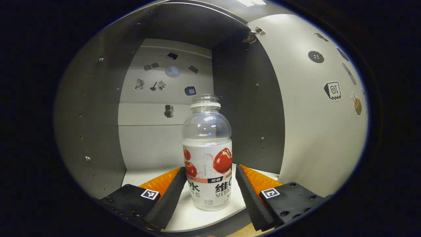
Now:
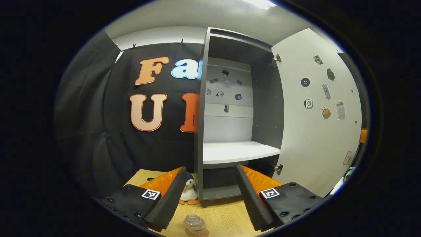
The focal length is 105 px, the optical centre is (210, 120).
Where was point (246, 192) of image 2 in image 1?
on the gripper
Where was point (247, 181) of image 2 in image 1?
on the gripper
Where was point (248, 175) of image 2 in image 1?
on the gripper
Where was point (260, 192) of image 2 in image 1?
on the gripper
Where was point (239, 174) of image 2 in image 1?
on the gripper
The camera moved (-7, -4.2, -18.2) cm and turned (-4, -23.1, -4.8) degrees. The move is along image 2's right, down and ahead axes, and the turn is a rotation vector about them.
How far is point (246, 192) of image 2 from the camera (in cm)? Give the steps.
Same point in image 1: it moves with the camera, so can't triangulate
Estimated depth: about 8.2 cm
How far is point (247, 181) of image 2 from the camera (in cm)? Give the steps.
Same point in image 1: it moves with the camera, so can't triangulate
Estimated depth: about 9.5 cm
